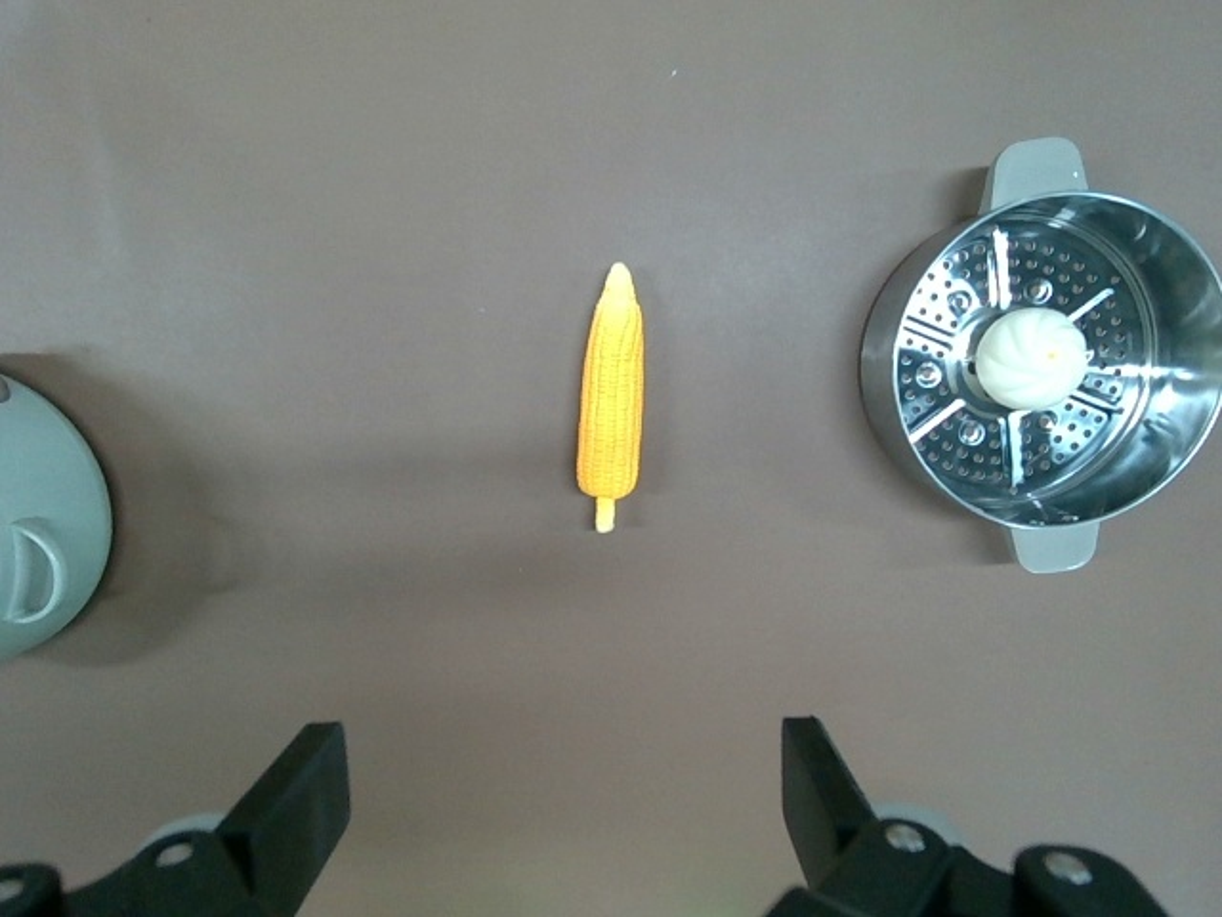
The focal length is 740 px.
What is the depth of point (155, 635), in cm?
64.0
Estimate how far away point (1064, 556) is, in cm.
54.4
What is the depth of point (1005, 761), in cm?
63.7
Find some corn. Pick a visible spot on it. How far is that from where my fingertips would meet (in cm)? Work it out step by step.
Where the fingertips would meet: pixel (567, 730), depth ≈ 16.4 cm
Corn: pixel (613, 398), depth ≈ 55.2 cm
Forward = object depth - fingertip depth = 55.2 - 16.4 = 38.8 cm
Right of the fingertips ≈ 0.9 cm
Down from the fingertips ≈ -10.7 cm
Total distance = sqrt(forward^2 + right^2 + down^2) = sqrt(38.8^2 + 0.9^2 + (-10.7)^2) = 40.3 cm
